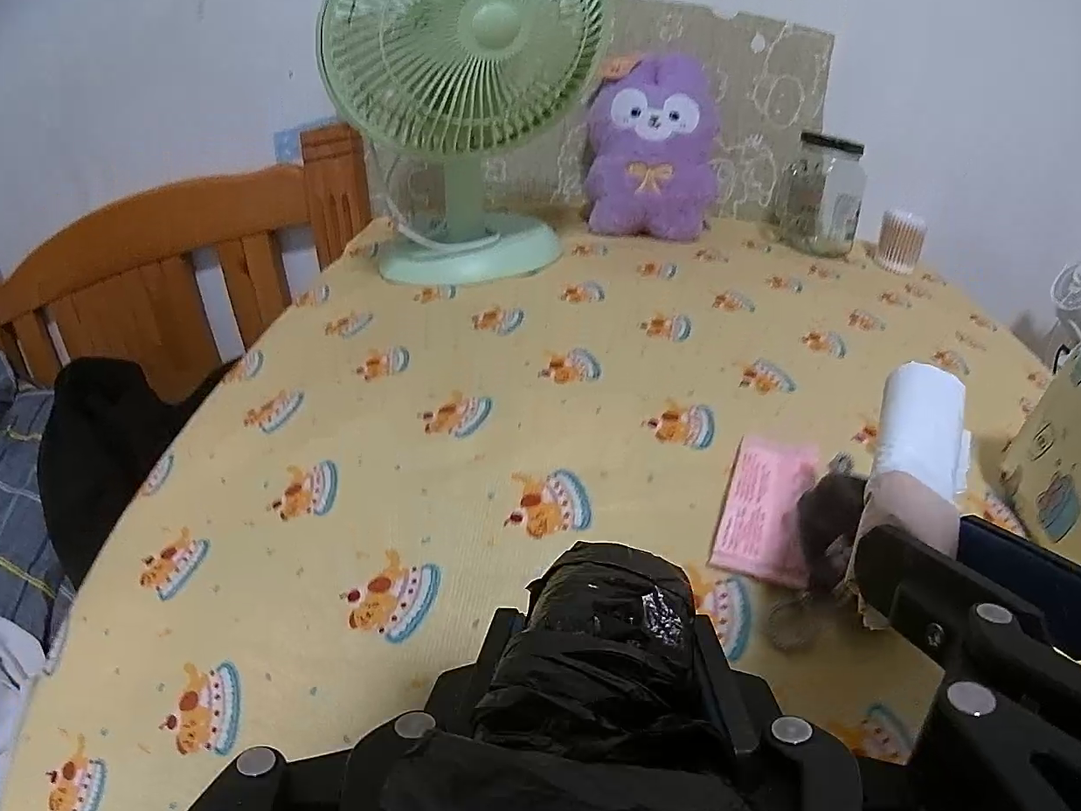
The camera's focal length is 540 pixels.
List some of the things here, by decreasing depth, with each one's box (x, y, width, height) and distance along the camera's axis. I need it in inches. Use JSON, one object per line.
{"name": "cotton swab container", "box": [874, 210, 52, 65], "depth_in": 19.7}
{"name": "glass jar", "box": [777, 132, 90, 125], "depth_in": 19.1}
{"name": "purple plush toy", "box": [586, 54, 133, 187], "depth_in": 17.9}
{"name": "pink tissue packet", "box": [709, 436, 110, 153], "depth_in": 8.2}
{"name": "white paper roll", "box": [872, 362, 97, 140], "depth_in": 5.2}

